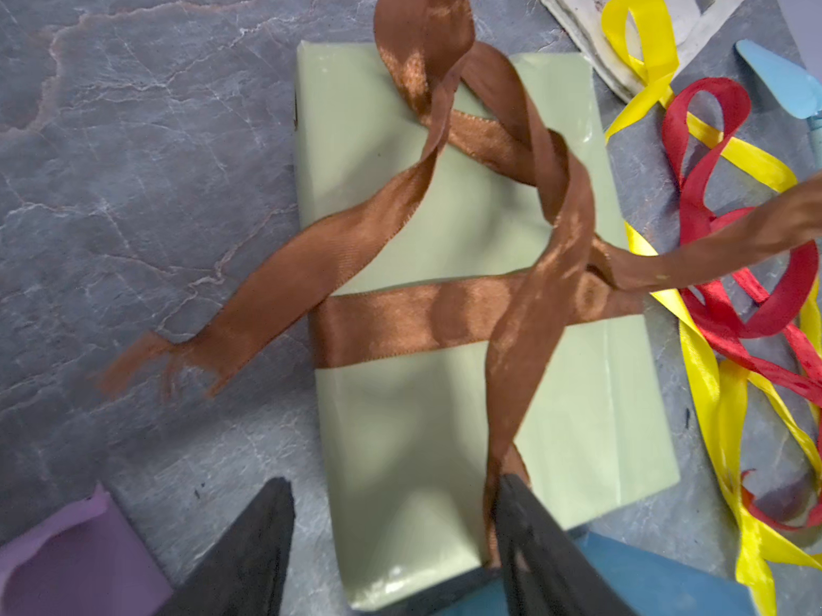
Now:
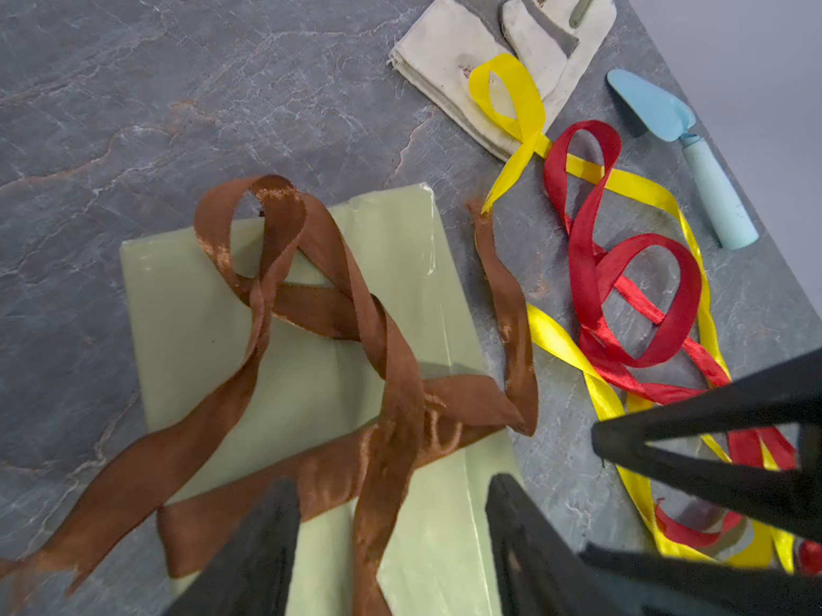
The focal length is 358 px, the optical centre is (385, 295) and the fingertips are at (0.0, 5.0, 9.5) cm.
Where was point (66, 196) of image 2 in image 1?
[215, 28]
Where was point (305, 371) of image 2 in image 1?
[458, 205]
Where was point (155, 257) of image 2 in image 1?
[332, 60]
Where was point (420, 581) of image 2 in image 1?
[555, 445]
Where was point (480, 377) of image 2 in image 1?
[627, 252]
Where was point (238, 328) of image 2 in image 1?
[402, 145]
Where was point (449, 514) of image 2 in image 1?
[586, 385]
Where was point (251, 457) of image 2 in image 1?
[405, 272]
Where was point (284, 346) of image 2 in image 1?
[442, 175]
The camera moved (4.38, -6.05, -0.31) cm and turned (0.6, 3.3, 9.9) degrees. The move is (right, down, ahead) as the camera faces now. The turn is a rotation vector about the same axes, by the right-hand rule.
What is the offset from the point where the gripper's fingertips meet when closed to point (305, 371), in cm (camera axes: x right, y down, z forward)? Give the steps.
Match in image 1: (458, 205)
Lens distortion: small
Without the rotation = (458, 205) rotated by (-0.6, -3.3, -9.9) degrees = (421, 200)
Shift in y = 200 - 371 = -171 px
Pixels from centre = 200 - 295 = -95 px
Depth = (focal length * move down - pixels from centre * move ahead) / shift = (358 * (-6.05) - (-95) * (-0.31)) / (-171) = (-2165.9 - 29.45) / (-171) = -2195.35 / (-171) = 12.8 cm
Right of the camera = (x - centre x) * depth / focal length = (305 - 385) * 12.8 / 358 = -2.9 cm
Down from the camera = (y - centre y) * depth / focal length = (371 - 295) * 12.8 / 358 = 2.7 cm
Offset = (right, down, depth) - fingertips = (-2.9, 2.7, 12.8) - (0.0, 5.0, 9.5) = (-2.9, -2.3, 3.3) cm
Between the fingers? no
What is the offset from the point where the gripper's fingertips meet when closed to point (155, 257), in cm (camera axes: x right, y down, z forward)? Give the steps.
Match in image 1: (332, 60)
Lens distortion: small
Without the rotation = (332, 60) rotated by (-0.6, -3.3, -9.9) degrees = (271, 77)
Shift in y = 77 - 257 = -180 px
Pixels from centre = 77 - 295 = -218 px
Depth = (focal length * move down - pixels from centre * move ahead) / shift = (358 * (-6.05) - (-218) * (-0.31)) / (-180) = (-2165.9 - 67.58) / (-180) = -2233.48 / (-180) = 12.4 cm
Right of the camera = (x - centre x) * depth / focal length = (155 - 385) * 12.4 / 358 = -8.0 cm
Down from the camera = (y - centre y) * depth / focal length = (257 - 295) * 12.4 / 358 = -1.3 cm
Offset = (right, down, depth) - fingertips = (-8.0, -1.3, 12.4) - (0.0, 5.0, 9.5) = (-8.0, -6.3, 2.9) cm
Between the fingers? no
